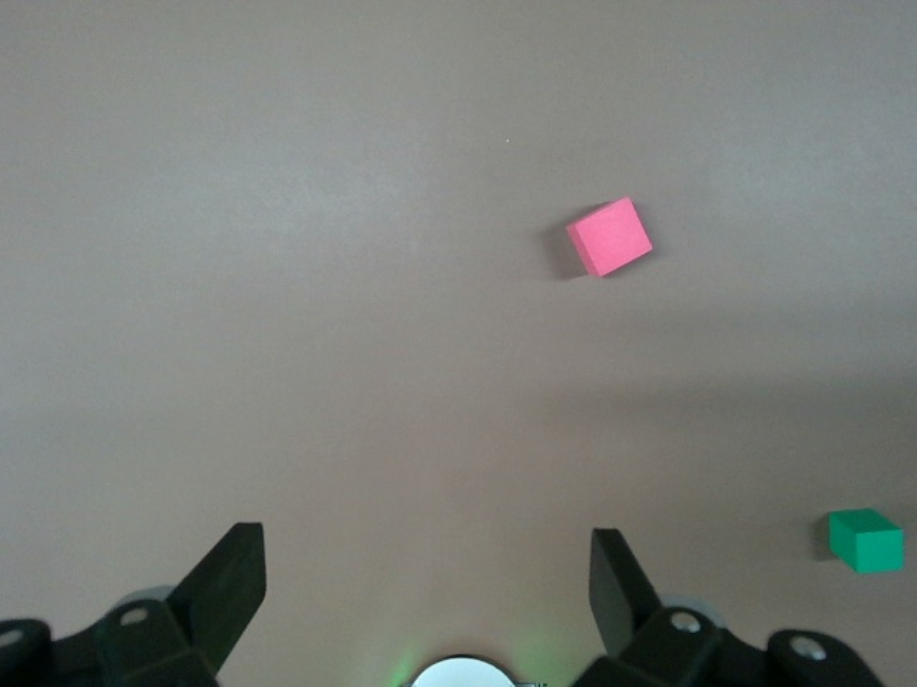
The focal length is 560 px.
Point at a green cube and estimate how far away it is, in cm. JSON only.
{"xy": [867, 543], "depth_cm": 61.1}
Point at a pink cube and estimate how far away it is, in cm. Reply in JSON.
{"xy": [609, 236], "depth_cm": 55.5}
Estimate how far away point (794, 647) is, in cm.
9.6
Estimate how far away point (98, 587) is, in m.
0.719
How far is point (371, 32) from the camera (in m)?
0.582
